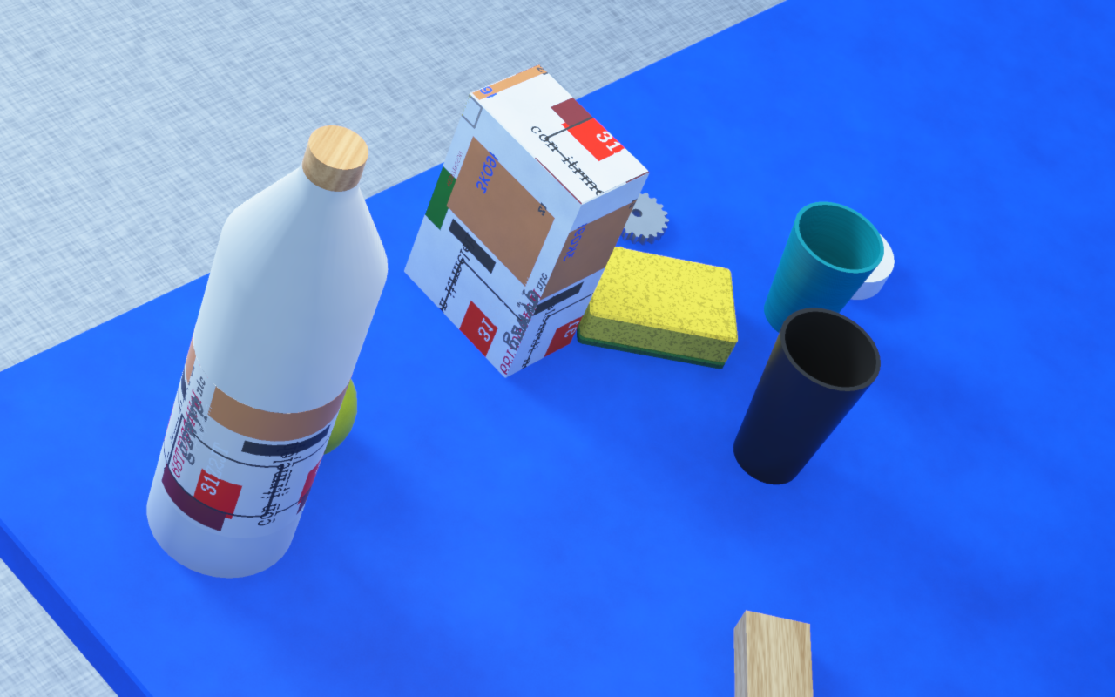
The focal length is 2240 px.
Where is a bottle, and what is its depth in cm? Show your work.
Position in the image: (269, 363)
Edges: (196, 324), (350, 376)
Size in pixels = √((350 - 196)² + (376 - 324)²) = 163 px
True size ≈ 8.5 cm
Distance from the camera = focal length · true size / size in pixels = 2240 · 8.5 / 163 = 116.8 cm
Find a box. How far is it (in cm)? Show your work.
Position in the image: (523, 219)
Edges: (437, 181), (608, 261)
Size in pixels = √((608 - 437)² + (261 - 181)²) = 189 px
True size ≈ 12.0 cm
Distance from the camera = focal length · true size / size in pixels = 2240 · 12.0 / 189 = 142.2 cm
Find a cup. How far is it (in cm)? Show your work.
Position in the image: (823, 261)
Edges: (782, 258), (860, 286)
Size in pixels = √((860 - 782)² + (286 - 258)²) = 83 px
True size ≈ 5.7 cm
Distance from the camera = focal length · true size / size in pixels = 2240 · 5.7 / 83 = 153.8 cm
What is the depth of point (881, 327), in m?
1.598
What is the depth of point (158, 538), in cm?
129.2
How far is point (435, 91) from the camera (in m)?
2.898
